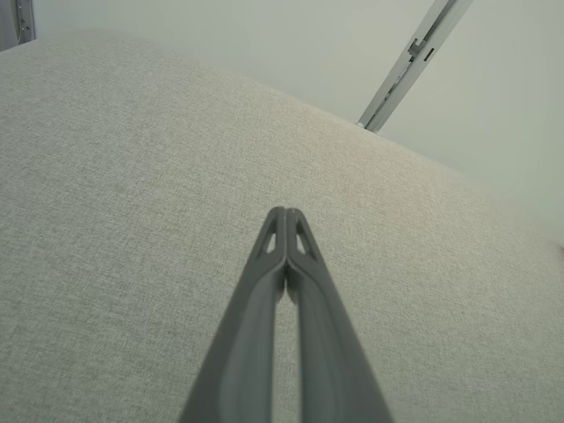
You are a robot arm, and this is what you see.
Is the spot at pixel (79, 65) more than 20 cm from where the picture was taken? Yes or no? yes
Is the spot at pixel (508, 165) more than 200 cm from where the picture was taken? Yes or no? no
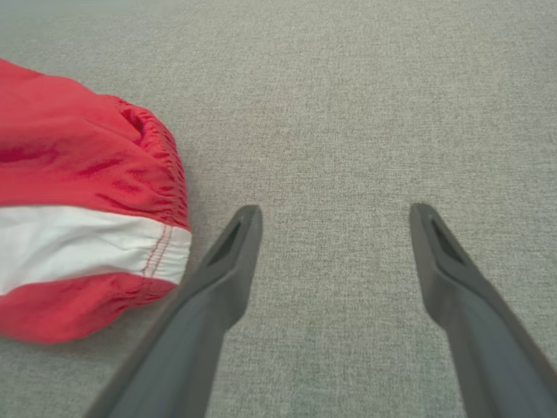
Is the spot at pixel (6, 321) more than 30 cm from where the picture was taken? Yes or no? no
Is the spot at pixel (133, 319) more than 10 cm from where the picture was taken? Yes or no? yes
